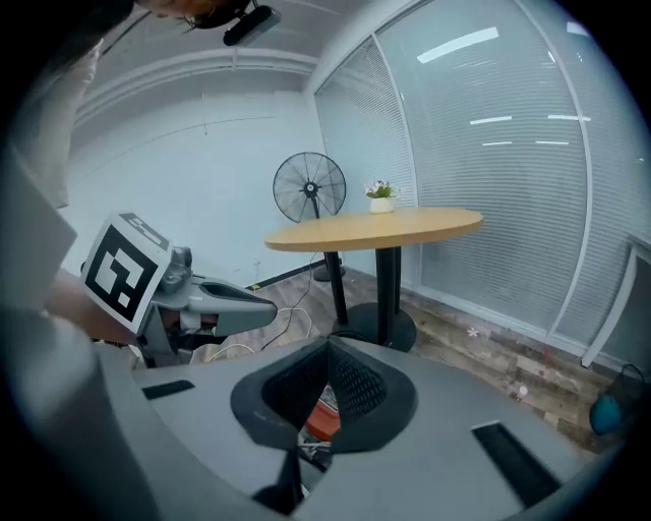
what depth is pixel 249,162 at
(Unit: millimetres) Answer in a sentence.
From the lens, pixel 249,162 is about 1475 mm away.
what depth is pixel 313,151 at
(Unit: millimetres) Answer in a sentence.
From the lens, pixel 313,151 is about 1756 mm away.
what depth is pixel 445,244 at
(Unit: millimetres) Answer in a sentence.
From the lens, pixel 445,244 is about 954 mm away.
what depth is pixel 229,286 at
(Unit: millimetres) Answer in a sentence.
From the lens, pixel 229,286 is about 173 mm away.
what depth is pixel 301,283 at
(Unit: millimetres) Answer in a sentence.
From the lens, pixel 301,283 is about 1849 mm away.
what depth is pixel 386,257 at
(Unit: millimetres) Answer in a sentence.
From the lens, pixel 386,257 is about 548 mm away.
